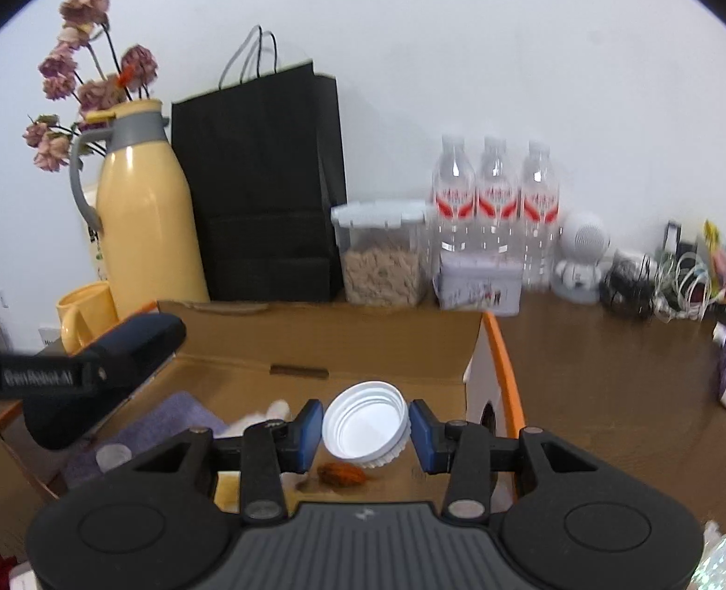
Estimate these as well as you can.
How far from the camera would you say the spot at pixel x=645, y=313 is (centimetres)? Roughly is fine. about 38 centimetres
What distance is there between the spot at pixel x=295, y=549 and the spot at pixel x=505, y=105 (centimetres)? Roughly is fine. about 55 centimetres
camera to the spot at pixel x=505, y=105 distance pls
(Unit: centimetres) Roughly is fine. about 43 centimetres
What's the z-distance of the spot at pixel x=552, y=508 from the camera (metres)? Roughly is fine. about 0.05 metres
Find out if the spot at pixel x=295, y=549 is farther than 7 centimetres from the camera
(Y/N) N
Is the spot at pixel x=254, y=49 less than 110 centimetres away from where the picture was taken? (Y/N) Y
